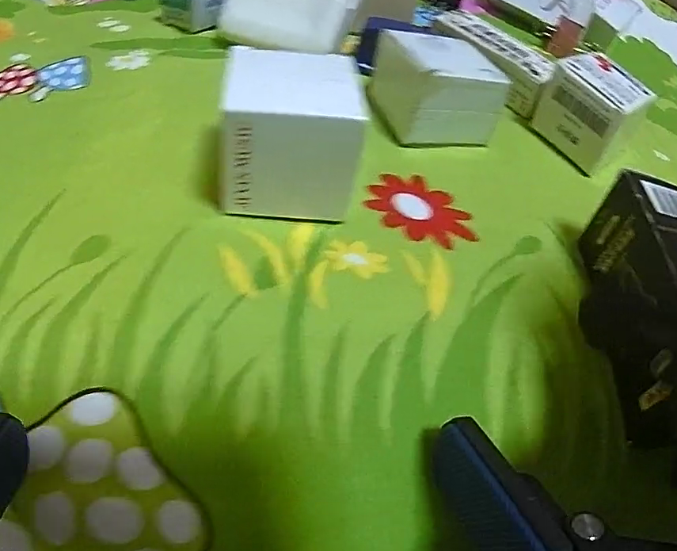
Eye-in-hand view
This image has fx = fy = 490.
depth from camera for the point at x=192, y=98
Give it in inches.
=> around 7.3 in
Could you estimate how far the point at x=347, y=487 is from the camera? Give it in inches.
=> around 3.9 in
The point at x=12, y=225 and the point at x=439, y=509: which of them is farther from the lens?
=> the point at x=12, y=225
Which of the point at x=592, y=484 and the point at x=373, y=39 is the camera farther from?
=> the point at x=373, y=39
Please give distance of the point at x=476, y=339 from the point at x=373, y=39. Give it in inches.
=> around 6.0 in
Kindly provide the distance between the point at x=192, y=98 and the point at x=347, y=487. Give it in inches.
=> around 6.2 in
